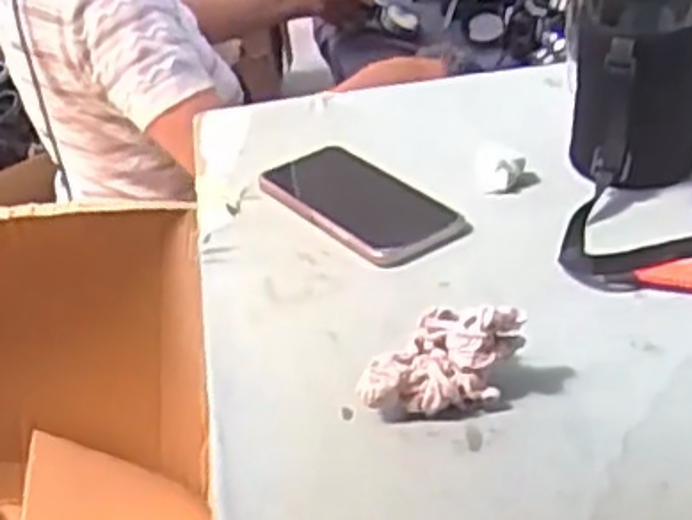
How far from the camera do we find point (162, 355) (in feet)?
3.497

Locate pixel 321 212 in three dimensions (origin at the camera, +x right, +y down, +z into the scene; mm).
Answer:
(-19, -35, 796)

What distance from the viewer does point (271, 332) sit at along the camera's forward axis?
0.685 metres

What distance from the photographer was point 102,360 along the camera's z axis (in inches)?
41.74

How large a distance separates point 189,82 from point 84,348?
1.216ft

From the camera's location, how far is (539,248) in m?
0.726

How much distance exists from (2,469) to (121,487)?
0.133m

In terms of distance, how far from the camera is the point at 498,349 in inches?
23.05

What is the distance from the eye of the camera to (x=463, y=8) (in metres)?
1.676

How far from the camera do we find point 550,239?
2.397ft

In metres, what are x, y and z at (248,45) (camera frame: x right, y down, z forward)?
(-0.190, -0.413, 2.039)

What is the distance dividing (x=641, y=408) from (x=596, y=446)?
44 mm

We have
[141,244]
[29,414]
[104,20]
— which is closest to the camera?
[141,244]

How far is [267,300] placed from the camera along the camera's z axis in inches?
28.21

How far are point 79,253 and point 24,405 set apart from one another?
213mm

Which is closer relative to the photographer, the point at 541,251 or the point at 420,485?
the point at 420,485

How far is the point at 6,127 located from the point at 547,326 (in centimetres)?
167.5

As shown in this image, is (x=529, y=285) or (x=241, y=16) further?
(x=241, y=16)

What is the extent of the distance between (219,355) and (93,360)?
1.389 ft

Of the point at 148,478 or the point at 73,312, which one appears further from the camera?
the point at 148,478

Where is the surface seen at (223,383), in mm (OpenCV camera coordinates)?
(-78, 79, 656)

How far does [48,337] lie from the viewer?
3.412 feet

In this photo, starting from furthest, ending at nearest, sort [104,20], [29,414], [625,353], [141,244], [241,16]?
[241,16], [104,20], [29,414], [141,244], [625,353]
